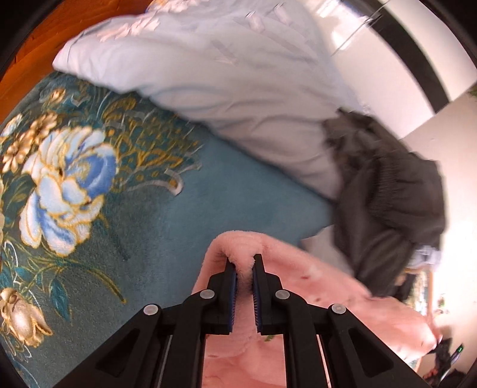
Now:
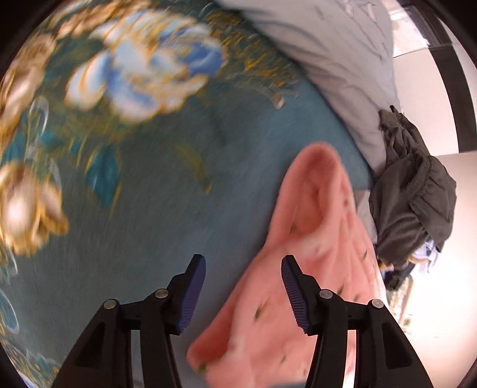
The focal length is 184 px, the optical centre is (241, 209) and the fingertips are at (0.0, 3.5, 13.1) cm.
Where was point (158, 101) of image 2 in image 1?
[74, 232]
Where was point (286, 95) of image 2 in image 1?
[186, 172]
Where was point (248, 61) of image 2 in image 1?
[141, 152]
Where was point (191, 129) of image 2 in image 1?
[100, 251]
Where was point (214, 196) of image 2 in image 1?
[131, 303]
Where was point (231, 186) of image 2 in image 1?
[142, 291]
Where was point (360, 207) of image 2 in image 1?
[315, 251]
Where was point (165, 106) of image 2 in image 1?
[80, 235]
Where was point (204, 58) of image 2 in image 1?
[100, 173]
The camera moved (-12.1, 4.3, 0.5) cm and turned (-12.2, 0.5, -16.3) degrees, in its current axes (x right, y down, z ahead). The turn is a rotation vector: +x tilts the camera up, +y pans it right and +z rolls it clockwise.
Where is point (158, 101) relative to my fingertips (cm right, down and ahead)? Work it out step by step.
Same point in image 1: (74, 232)
Lens distortion: too large to triangulate
Depth ≈ 14.4 cm
Right of the camera ≈ -8.1 cm
Down from the camera ≈ -10.6 cm
From the fingertips = (right, down, depth) - fingertips = (-8.1, -10.6, 14.4) - (0.0, 3.5, 13.1) = (-8.1, -14.1, 1.3) cm
Is that point where the fingertips would close? no
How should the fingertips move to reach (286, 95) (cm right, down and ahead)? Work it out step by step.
Same point in image 1: (186, 172)
Lens distortion: too large to triangulate
Depth ≈ 22.4 cm
Right of the camera ≈ 6.6 cm
Down from the camera ≈ -16.5 cm
From the fingertips = (right, down, depth) - fingertips = (6.6, -16.5, 22.4) - (0.0, 3.5, 13.1) = (6.6, -20.0, 9.3) cm
Is that point where the fingertips would close? no
